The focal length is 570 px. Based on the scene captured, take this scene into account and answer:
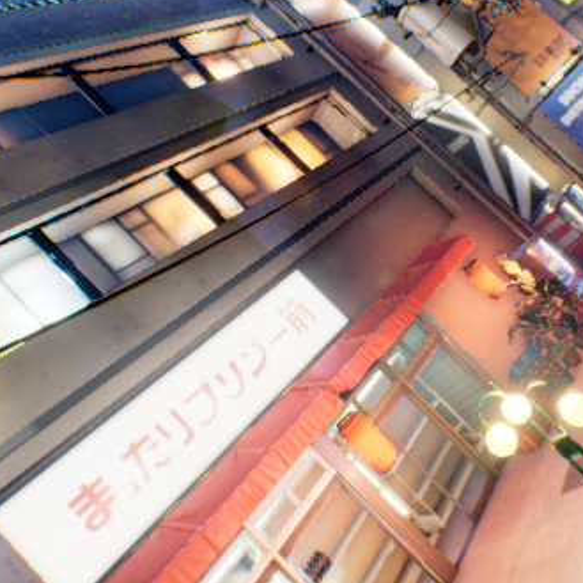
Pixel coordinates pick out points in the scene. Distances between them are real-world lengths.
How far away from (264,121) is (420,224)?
4.39 m

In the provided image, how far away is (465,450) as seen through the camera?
406 inches

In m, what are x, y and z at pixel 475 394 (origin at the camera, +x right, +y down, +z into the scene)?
(3.90, 2.11, 11.74)

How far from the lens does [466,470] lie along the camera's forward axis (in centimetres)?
1149

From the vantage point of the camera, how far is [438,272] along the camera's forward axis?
35.2 ft

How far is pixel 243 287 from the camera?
9960 millimetres

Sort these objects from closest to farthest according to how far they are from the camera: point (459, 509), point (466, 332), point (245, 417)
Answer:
1. point (245, 417)
2. point (459, 509)
3. point (466, 332)

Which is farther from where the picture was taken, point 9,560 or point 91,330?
point 91,330

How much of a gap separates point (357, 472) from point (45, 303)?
222 inches

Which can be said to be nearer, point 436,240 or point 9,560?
point 9,560

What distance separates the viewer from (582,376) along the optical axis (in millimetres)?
10304

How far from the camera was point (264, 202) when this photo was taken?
36.9 ft

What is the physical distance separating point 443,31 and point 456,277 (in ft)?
17.6

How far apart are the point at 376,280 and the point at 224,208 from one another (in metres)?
3.57

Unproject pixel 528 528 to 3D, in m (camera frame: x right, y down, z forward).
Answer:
(3.39, 3.32, 8.01)

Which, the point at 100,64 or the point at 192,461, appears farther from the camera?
the point at 100,64

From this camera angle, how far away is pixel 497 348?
11708 millimetres

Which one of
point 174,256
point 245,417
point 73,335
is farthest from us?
point 174,256

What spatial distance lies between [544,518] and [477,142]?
432 inches

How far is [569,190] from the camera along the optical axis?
1495 centimetres

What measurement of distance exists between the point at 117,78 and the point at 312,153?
483 cm

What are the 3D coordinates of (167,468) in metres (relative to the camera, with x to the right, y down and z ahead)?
(-1.63, 2.36, 8.18)

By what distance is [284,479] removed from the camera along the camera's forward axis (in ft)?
28.4
